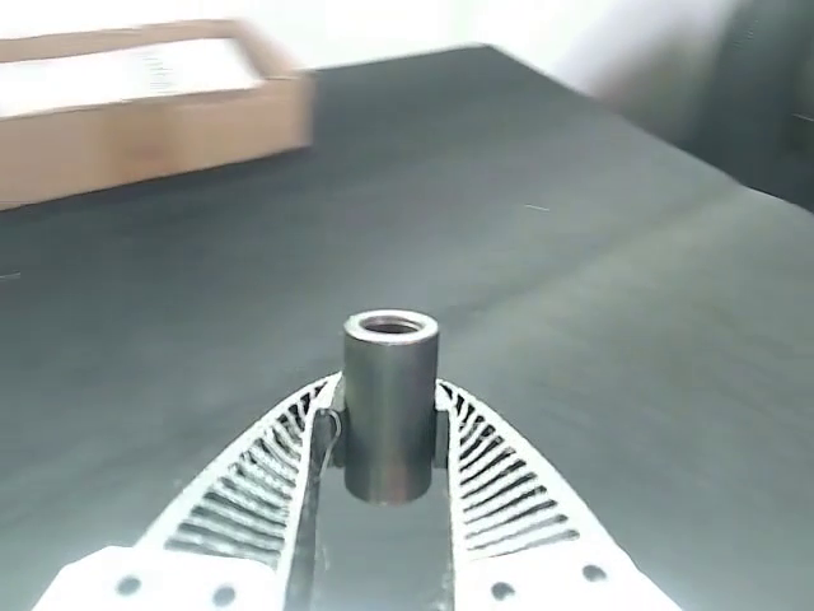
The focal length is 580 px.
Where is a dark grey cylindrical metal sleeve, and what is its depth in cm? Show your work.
Position in the image: (391, 344)
Edges: (391, 311), (391, 503)
Size in the image = 503 - 311 = 192 px
Physical size ~ 4.2 cm
Distance from the camera = focal length * physical size / size in the image = 580 * 4.2 / 192 = 12.7 cm
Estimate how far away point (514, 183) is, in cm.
41.6
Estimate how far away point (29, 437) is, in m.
0.25
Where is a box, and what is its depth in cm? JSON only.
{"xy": [97, 143], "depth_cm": 36.9}
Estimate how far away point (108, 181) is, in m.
0.38
